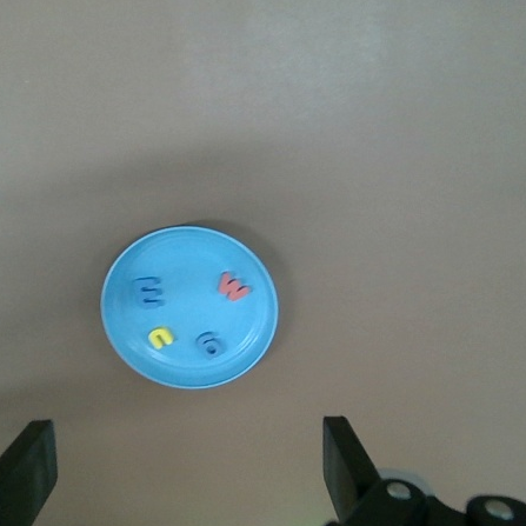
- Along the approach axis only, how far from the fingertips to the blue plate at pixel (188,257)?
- 35.3 centimetres
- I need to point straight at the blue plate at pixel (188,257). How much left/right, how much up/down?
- left 2.1 centimetres, then up 2.1 centimetres
